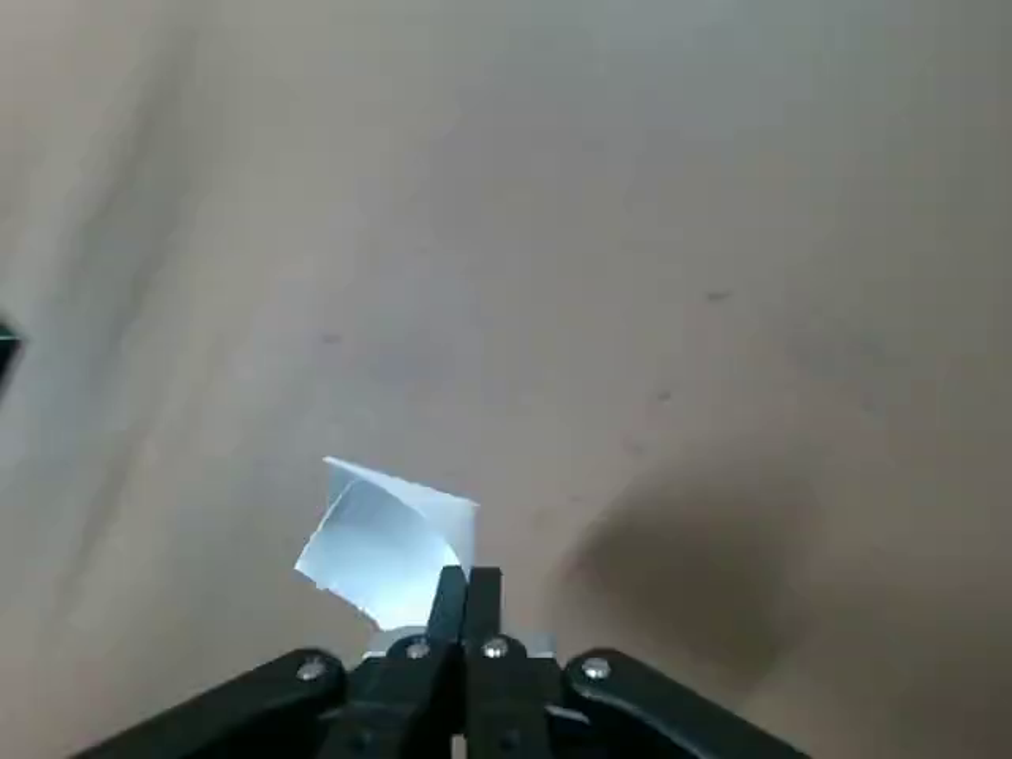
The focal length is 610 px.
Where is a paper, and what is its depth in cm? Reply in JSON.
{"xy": [388, 533], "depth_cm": 17.8}
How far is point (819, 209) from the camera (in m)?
0.186
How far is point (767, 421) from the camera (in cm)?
18.8
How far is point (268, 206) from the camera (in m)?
0.301
